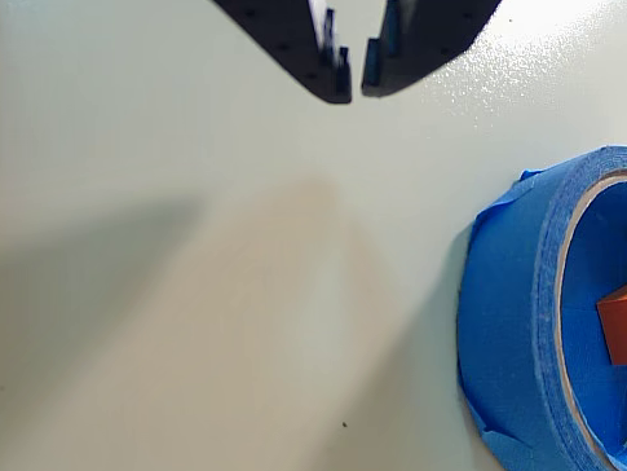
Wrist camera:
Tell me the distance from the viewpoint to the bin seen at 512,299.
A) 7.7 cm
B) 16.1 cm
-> B)
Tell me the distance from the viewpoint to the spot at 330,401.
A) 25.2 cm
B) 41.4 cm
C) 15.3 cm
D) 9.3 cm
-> C)
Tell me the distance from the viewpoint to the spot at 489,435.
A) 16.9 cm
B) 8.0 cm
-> A)
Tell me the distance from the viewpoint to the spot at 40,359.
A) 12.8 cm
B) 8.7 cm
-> A)
